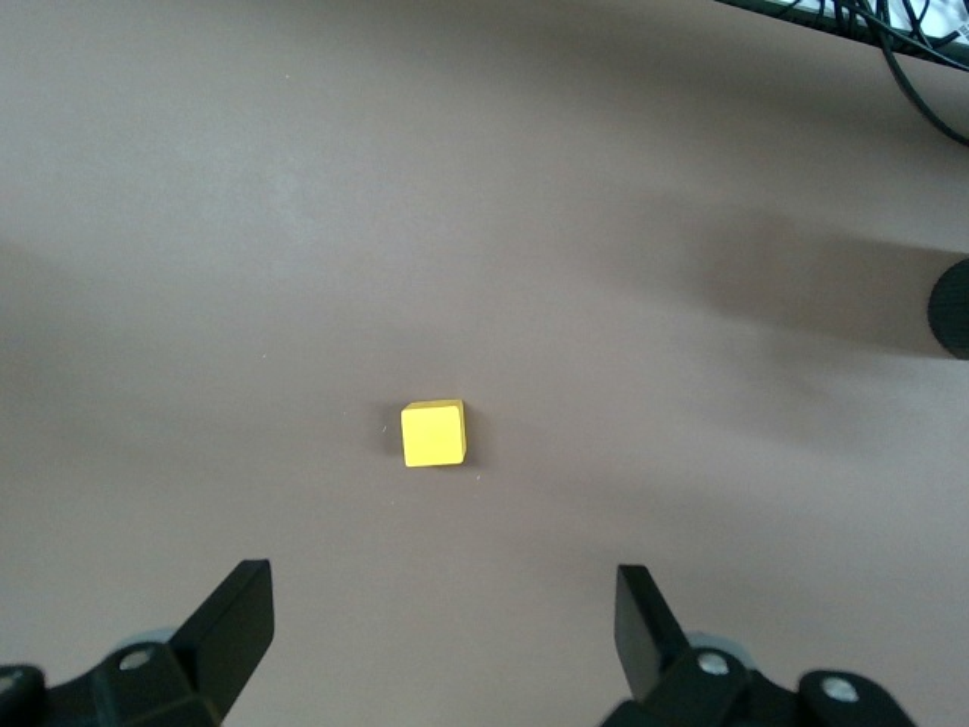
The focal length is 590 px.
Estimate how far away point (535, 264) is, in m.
0.533
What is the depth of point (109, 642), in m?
0.569
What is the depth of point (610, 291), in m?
0.532
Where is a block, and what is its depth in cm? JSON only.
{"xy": [432, 424], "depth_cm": 49.4}
